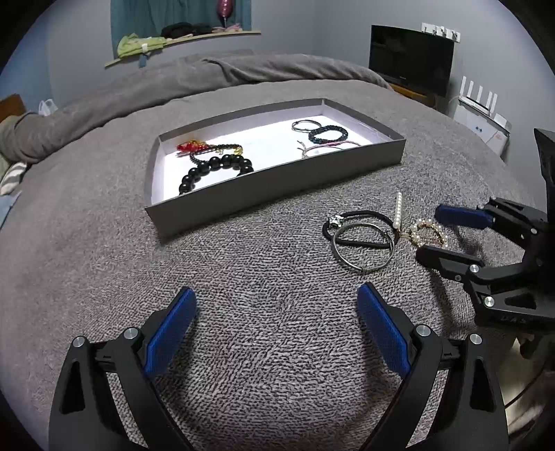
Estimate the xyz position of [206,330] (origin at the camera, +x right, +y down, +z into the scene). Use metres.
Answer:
(-0.042, 0.060, 0.111)

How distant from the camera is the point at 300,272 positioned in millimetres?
139

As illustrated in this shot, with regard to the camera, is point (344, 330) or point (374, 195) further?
point (374, 195)

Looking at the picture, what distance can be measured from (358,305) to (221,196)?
12.6 cm

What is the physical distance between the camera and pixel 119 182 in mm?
238

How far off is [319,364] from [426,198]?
194 mm

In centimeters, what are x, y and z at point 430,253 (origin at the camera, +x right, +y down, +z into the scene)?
(11.1, 1.8, 12.6)

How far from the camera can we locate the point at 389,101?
1.643ft

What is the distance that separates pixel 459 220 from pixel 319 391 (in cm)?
17.7

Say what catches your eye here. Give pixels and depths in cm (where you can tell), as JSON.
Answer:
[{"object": "black screen", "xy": [410, 58]}, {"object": "rolled grey duvet", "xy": [207, 80], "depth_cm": 56.8}, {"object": "grey tray", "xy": [277, 183], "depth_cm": 18.0}, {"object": "white router", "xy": [480, 111]}, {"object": "metal bangle", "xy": [363, 248]}, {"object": "round pearl clip", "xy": [428, 234], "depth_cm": 15.4}]

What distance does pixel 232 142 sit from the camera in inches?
11.26

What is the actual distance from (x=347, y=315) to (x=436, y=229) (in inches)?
4.81

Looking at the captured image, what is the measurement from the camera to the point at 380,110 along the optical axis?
1.345ft

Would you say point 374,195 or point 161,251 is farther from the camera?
point 374,195

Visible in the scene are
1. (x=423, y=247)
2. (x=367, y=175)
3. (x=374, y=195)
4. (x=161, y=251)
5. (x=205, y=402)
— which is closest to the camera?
(x=205, y=402)

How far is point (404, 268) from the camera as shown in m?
0.134

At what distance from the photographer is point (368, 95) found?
21.04 inches

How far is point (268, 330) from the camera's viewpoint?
0.368 feet
